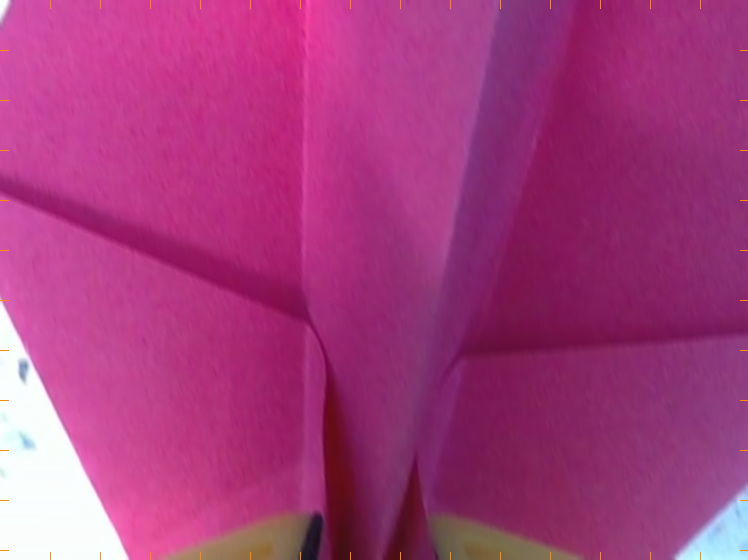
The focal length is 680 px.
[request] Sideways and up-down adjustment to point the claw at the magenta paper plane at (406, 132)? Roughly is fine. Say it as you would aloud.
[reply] Right zero centimetres, up five centimetres
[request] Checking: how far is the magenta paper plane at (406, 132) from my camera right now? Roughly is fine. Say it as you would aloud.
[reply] Nine centimetres
